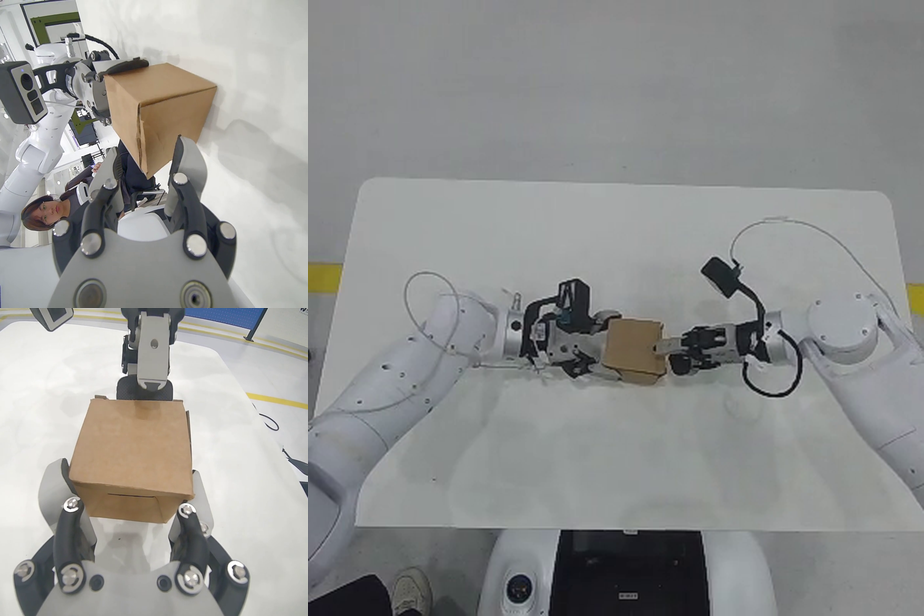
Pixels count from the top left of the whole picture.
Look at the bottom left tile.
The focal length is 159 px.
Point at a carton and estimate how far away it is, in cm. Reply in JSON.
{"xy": [133, 446], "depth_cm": 10.8}
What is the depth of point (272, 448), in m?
0.254
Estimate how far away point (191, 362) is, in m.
0.384
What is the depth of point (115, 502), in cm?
11.8
